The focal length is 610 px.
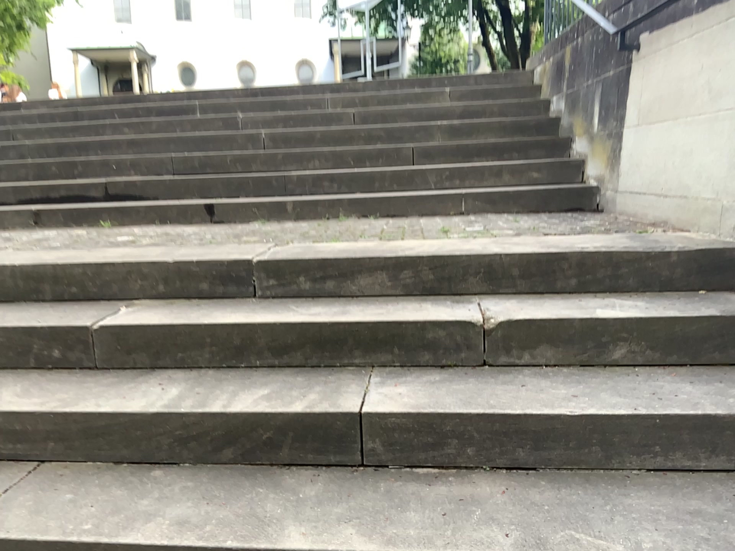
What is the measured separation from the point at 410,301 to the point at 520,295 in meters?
0.36

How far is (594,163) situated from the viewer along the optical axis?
11.4 feet

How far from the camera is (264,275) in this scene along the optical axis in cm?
220

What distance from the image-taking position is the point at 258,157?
461 cm

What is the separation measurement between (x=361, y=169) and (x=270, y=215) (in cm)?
77

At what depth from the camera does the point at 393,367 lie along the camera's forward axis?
176 cm

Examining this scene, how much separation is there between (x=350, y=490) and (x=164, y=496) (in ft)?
1.47

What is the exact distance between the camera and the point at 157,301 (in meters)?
2.30

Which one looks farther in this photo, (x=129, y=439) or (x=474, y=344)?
(x=474, y=344)

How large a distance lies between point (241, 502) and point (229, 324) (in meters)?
0.75

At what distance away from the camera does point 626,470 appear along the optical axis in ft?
4.86

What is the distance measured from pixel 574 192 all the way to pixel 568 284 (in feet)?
5.71

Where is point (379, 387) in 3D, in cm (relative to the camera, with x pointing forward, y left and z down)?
(169, -5, 31)

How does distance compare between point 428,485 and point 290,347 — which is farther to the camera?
point 290,347

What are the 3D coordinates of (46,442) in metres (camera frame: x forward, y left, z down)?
(1.68, 0.87, 0.46)

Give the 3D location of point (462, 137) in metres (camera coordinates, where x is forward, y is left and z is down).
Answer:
(4.43, -0.73, -1.00)

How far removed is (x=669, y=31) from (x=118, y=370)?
8.38ft

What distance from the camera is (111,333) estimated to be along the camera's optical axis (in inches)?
80.5

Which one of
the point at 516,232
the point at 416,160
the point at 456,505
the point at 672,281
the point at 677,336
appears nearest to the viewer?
the point at 456,505

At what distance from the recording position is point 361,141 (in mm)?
4617

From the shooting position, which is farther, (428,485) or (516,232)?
(516,232)

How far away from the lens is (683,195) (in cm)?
244

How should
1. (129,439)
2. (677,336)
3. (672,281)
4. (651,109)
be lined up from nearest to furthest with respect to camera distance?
(129,439)
(677,336)
(672,281)
(651,109)
